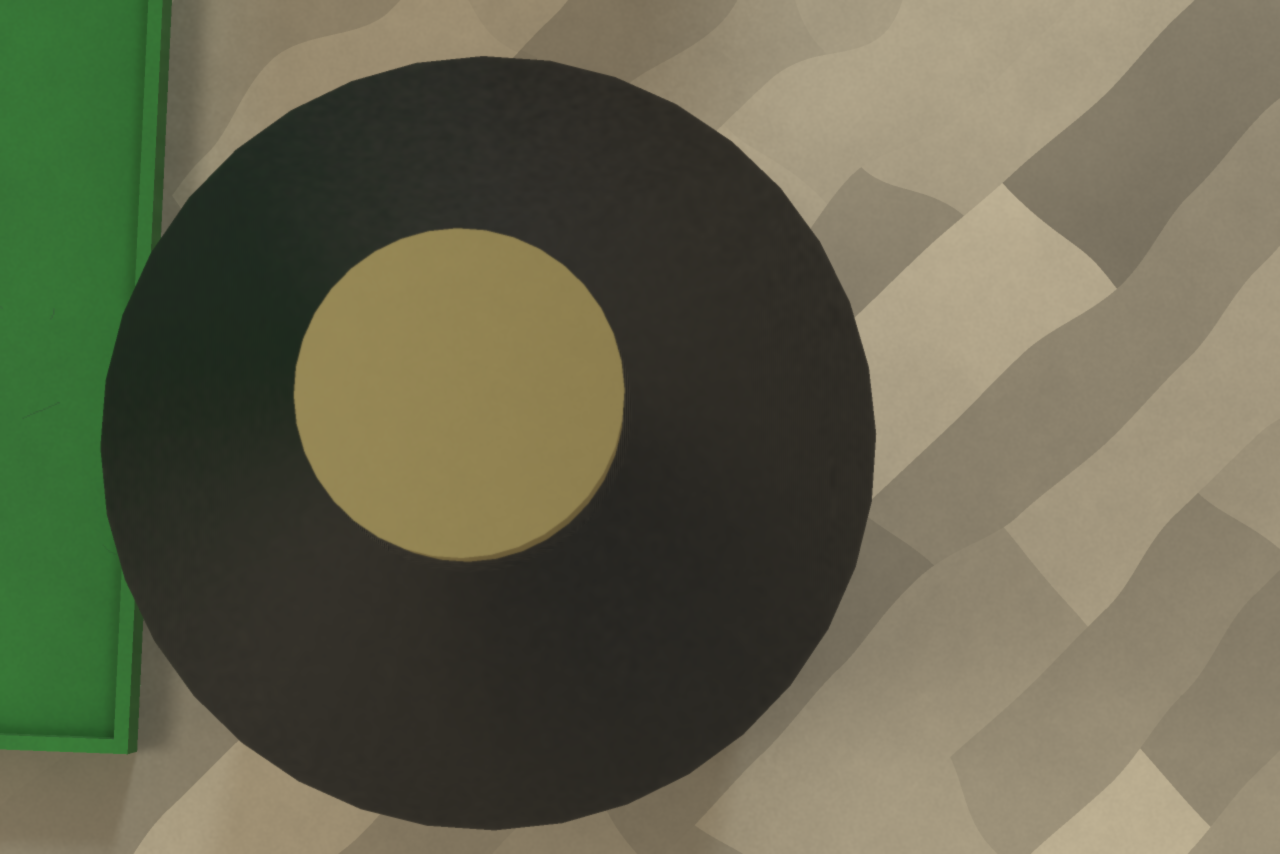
more remote of the spot at pixel <95, 196> and the spot at pixel <581, 495>: the spot at pixel <95, 196>
the bottle at <488, 443> camera distance: 12.4 inches
depth reading for the spot at pixel <789, 409>: 14.7 inches
viewer distance to the spot at pixel <1178, 495>: 24.6 inches
depth of the spot at pixel <454, 832>: 24.4 inches
the spot at pixel <527, 780> z-depth: 14.9 inches
the spot at pixel <1178, 495> distance from the bottle at <488, 443>: 13.0 inches
